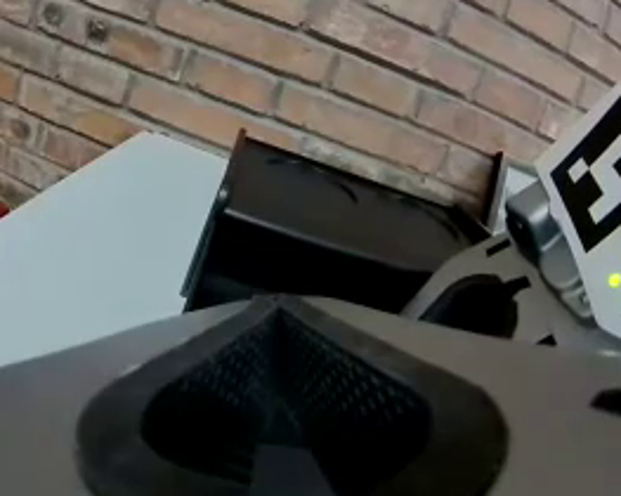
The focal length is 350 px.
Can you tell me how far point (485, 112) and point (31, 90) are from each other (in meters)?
0.638

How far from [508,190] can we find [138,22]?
1.788ft

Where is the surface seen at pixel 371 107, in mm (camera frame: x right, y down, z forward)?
(81, -171, 423)

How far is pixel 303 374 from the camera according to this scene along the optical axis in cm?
10.9

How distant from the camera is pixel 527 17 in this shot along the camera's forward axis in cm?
37.3

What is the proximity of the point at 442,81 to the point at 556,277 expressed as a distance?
1.149ft

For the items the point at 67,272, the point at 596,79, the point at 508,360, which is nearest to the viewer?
the point at 508,360

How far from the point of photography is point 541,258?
0.500ft

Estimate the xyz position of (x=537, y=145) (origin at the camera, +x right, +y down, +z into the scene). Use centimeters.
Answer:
(33.3, -12.6, 46.9)

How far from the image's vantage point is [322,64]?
390 mm

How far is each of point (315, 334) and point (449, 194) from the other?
44.9cm

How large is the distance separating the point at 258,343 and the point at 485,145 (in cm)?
46.6

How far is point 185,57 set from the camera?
37.3 cm

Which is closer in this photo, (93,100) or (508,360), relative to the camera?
(508,360)

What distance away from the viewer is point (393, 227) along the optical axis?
0.280 meters

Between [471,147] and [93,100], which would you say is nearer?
[93,100]

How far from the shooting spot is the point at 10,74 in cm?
36.0

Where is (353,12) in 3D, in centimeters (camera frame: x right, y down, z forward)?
(5.8, -27.2, 35.9)

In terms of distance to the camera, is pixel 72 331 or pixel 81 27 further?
pixel 81 27

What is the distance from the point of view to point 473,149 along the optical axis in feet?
1.523

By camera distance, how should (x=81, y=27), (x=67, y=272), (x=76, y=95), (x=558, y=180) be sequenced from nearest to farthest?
(x=558, y=180)
(x=67, y=272)
(x=81, y=27)
(x=76, y=95)

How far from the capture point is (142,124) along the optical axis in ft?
1.359

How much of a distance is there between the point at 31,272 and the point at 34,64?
37.6 centimetres
